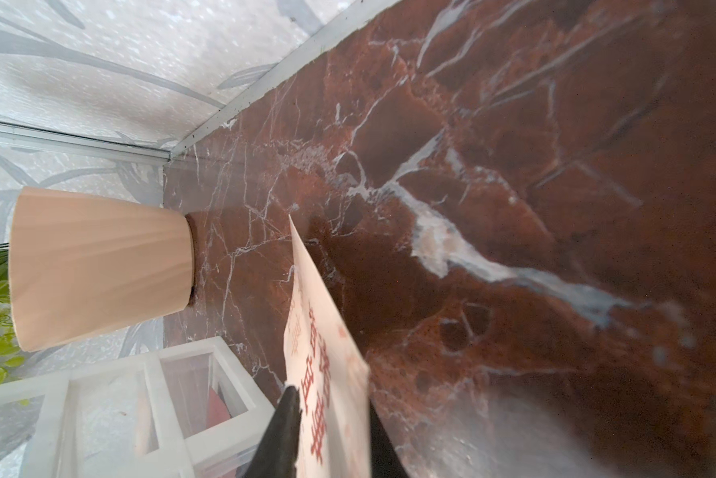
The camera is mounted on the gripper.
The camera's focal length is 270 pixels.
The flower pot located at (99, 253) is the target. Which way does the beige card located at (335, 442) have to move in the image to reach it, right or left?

left

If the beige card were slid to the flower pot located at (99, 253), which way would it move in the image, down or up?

up

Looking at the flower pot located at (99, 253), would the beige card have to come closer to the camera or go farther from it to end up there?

farther

